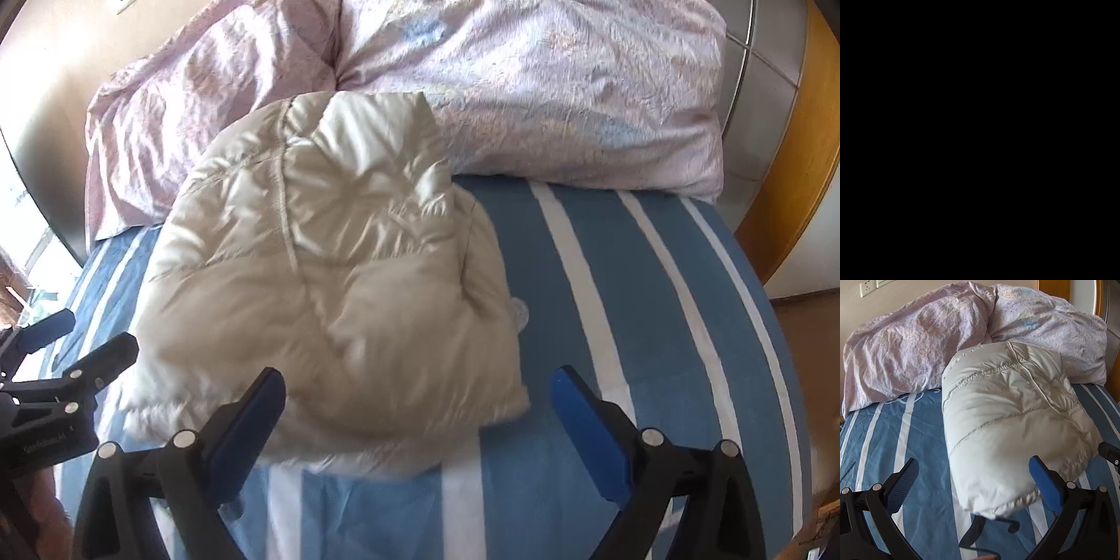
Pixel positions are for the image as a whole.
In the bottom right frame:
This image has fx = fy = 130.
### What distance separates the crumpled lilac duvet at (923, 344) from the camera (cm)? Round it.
Seen from the camera, the crumpled lilac duvet at (923, 344) lies at a depth of 28 cm.

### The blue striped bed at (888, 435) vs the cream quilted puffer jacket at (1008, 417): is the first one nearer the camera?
no

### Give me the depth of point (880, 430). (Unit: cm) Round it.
Point (880, 430) sits 29 cm from the camera.

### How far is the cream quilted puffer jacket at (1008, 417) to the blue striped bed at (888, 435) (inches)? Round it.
Between the cream quilted puffer jacket at (1008, 417) and the blue striped bed at (888, 435), the distance is 12 in.

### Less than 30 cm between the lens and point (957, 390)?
yes

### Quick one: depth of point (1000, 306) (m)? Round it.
The z-distance from the camera to point (1000, 306) is 0.28 m.

